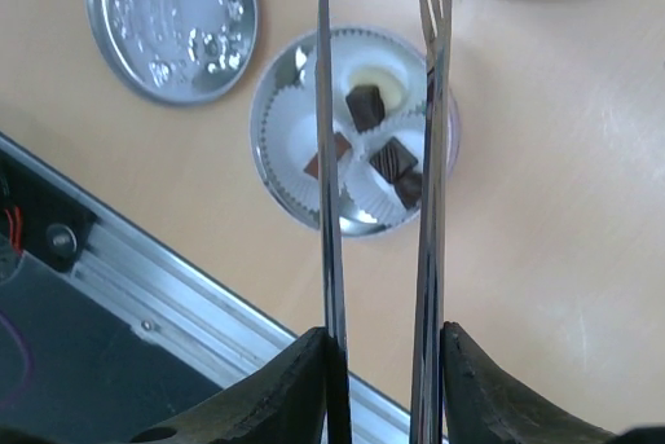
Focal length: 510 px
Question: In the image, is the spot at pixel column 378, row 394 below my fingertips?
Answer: Yes.

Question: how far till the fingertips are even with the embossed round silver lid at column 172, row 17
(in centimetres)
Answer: About 31.2 centimetres.

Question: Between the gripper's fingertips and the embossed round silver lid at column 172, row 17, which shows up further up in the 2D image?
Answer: In the 2D image, the embossed round silver lid at column 172, row 17 appears further up.

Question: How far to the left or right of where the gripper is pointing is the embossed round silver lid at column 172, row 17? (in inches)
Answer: Looks like 6.6 inches to the left.

